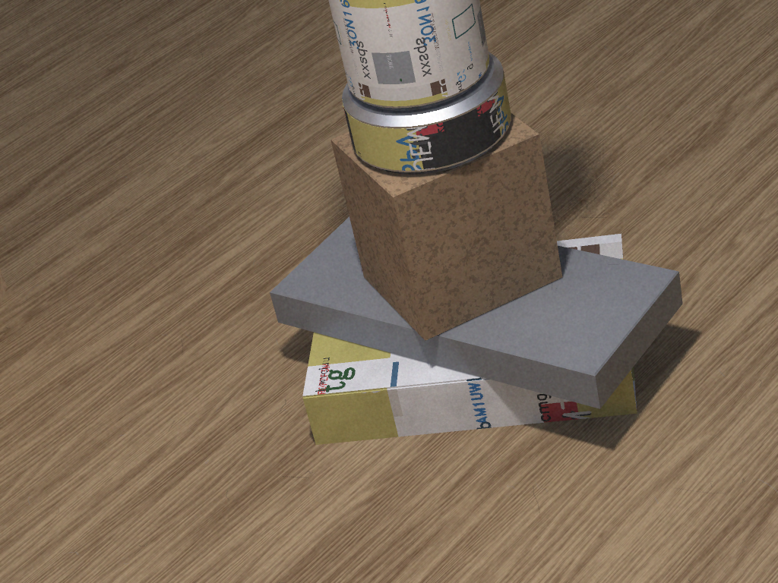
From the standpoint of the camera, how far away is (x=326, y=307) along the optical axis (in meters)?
0.965

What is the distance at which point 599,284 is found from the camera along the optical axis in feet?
3.060

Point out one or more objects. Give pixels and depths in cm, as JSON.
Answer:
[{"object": "box", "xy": [453, 231], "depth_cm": 89.5}]

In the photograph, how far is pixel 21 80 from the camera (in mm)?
1408

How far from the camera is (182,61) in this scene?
138.1 centimetres

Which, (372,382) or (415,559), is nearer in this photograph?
(415,559)

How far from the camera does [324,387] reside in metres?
0.944

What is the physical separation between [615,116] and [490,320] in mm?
311

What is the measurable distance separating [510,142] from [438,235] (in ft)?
0.201

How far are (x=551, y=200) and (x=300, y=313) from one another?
21.7 cm

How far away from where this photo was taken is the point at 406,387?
0.931 meters

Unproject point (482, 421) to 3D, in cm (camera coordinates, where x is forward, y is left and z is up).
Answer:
(94.1, -5.1, -7.1)

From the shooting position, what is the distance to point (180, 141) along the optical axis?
1274 mm

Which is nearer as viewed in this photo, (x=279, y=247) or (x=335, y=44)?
(x=279, y=247)

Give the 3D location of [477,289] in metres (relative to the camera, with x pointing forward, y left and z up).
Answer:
(0.920, -0.047, 0.001)

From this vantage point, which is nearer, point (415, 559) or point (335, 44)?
point (415, 559)

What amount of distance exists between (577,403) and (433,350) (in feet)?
0.271

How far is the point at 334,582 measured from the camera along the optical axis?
86.9 centimetres
